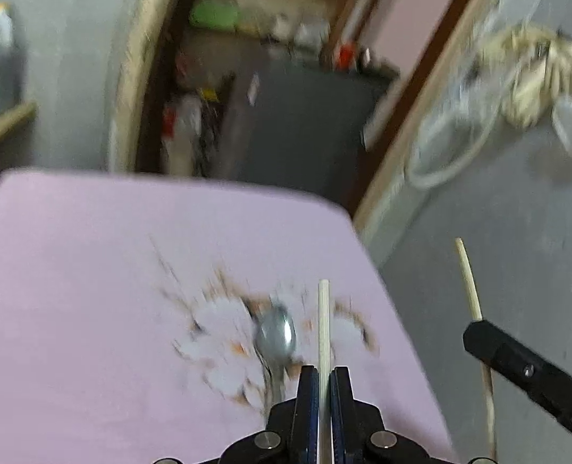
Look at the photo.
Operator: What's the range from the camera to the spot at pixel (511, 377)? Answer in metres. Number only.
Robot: 0.111
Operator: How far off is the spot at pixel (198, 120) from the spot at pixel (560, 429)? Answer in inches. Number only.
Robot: 69.9
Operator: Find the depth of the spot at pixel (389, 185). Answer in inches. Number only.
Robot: 35.3
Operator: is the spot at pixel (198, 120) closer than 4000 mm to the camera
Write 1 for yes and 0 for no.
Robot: 1
